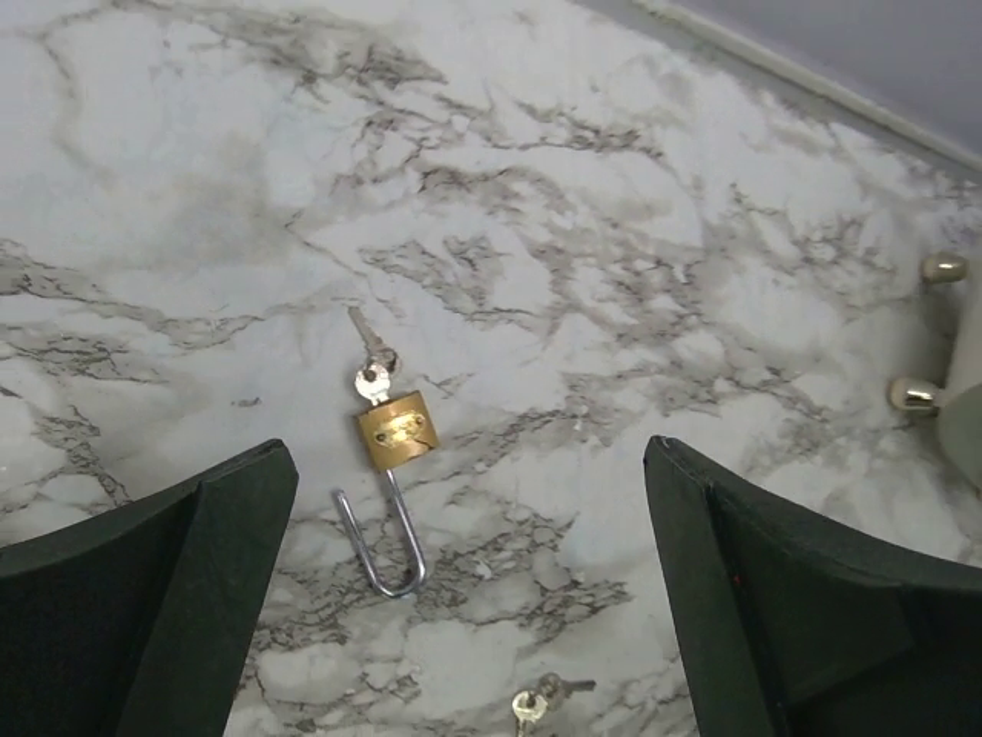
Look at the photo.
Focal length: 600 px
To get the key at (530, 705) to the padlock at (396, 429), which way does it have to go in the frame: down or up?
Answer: up
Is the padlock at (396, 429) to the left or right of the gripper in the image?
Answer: left
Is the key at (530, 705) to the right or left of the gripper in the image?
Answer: right
